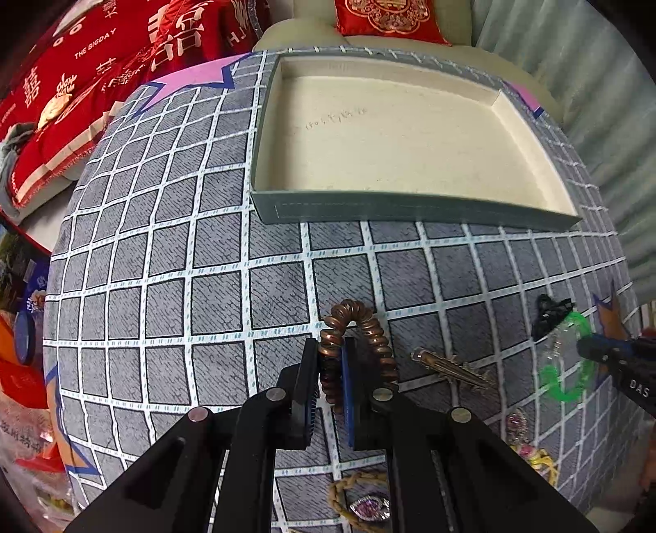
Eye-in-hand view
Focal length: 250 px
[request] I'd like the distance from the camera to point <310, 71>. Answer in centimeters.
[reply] Close to 21 centimeters.
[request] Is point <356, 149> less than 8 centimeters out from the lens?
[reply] no
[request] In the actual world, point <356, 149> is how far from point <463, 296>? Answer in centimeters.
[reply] Just about 14 centimeters.
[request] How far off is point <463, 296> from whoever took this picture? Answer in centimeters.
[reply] Somewhere near 15 centimeters.
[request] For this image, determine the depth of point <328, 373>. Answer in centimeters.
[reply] I'd say 10 centimeters.
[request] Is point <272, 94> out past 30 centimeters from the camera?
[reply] no
